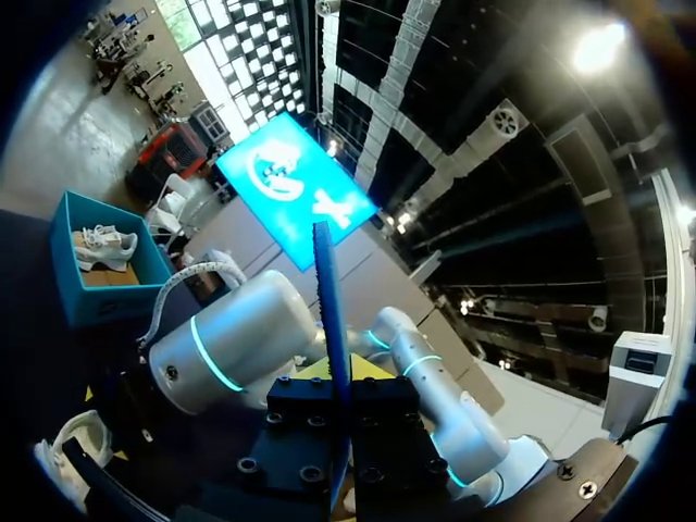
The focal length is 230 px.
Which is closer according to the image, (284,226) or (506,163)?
(284,226)

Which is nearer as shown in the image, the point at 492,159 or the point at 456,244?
the point at 492,159

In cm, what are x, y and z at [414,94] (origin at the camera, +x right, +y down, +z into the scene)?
(141.9, -354.1, 359.1)

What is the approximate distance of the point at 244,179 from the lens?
1335 mm

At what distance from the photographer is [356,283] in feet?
7.036

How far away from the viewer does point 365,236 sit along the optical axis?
88.58 inches

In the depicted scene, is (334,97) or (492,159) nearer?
(492,159)

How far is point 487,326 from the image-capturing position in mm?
6461

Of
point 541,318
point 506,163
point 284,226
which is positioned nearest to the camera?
point 284,226

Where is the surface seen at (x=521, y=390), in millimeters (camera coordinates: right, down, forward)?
(2241, 1588, 1963)

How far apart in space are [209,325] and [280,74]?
23.861 feet

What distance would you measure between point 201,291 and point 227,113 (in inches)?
216.59

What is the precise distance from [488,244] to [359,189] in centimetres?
453.0

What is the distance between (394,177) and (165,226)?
5.998 meters

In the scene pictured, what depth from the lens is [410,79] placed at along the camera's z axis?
3.347 metres

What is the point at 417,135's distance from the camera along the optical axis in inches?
169.00

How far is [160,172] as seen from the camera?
197.4 cm

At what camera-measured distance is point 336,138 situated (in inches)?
270.99

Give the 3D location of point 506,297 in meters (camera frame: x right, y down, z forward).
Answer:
(4.500, 0.867, 5.281)

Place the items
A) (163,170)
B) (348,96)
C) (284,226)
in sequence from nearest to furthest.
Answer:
(284,226), (163,170), (348,96)

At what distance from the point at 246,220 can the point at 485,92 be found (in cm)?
420.6

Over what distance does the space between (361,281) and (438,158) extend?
149.50 inches

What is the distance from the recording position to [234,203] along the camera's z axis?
7.698ft
